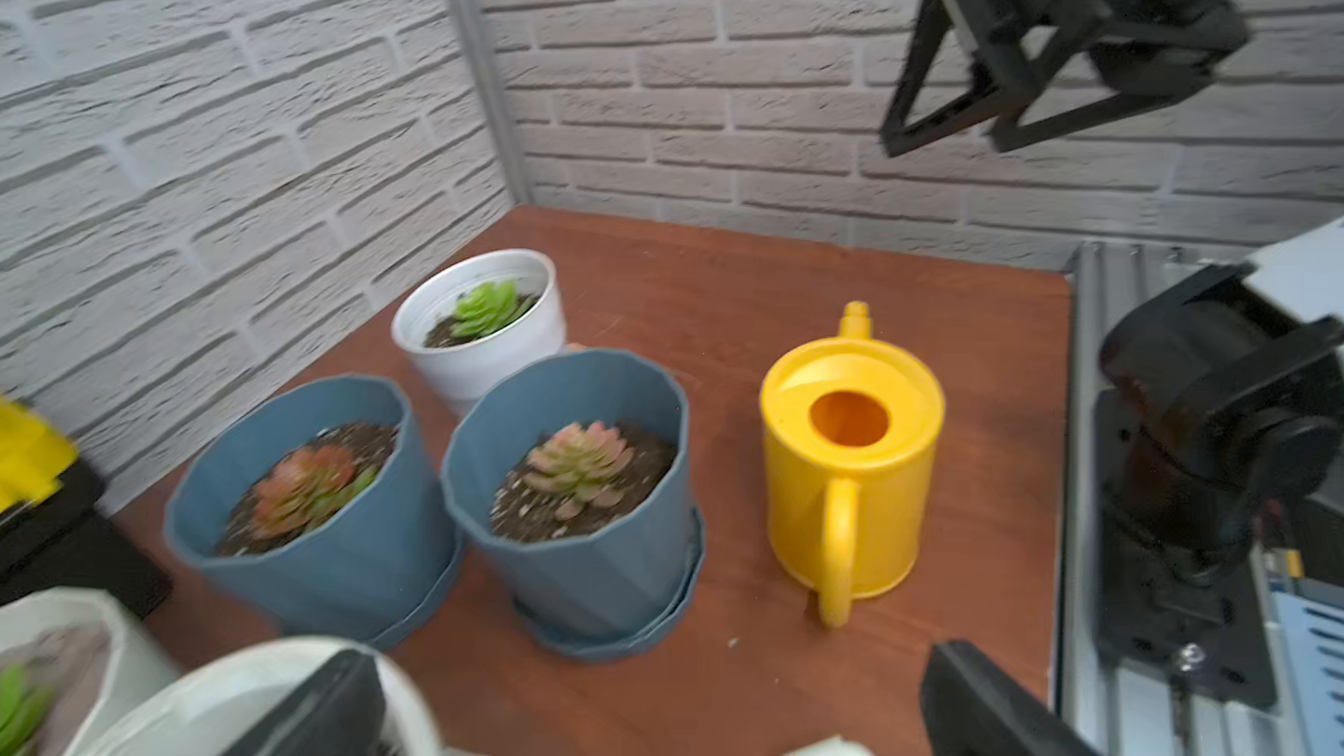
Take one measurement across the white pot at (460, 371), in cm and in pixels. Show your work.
Actual span ≈ 12.6 cm
Edge pixels: (417, 366), (556, 272)
Span in the image = √((556 − 417)² + (366 − 272)²) = 168 px
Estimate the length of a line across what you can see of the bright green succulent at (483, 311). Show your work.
Actual span ≈ 6.2 cm
Edge pixels: (451, 333), (517, 289)
Span in the image = √((517 − 451)² + (333 − 289)²) = 79 px
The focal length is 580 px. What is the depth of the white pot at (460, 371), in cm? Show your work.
Distance from the camera = focal length × actual span ÷ span in the image = 580 × 12.6 ÷ 168 = 43.5 cm
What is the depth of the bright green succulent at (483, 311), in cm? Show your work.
Distance from the camera = focal length × actual span ÷ span in the image = 580 × 6.2 ÷ 79 = 45.5 cm
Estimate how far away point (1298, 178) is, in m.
0.484
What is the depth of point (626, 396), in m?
0.377
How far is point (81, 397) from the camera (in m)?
0.514
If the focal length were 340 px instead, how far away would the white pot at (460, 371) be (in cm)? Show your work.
Distance from the camera = focal length × actual span ÷ span in the image = 340 × 12.6 ÷ 168 = 25.5 cm
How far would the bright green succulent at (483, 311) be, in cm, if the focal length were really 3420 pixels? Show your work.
Distance from the camera = focal length × actual span ÷ span in the image = 3420 × 6.2 ÷ 79 = 268.4 cm
